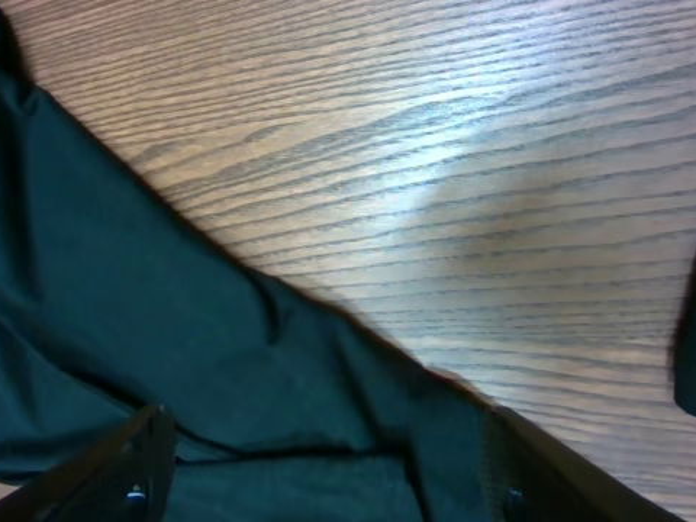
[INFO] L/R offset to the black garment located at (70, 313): left 18.0 cm
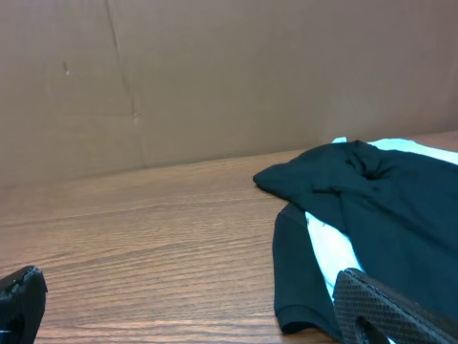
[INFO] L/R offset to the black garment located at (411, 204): right 25.8 cm
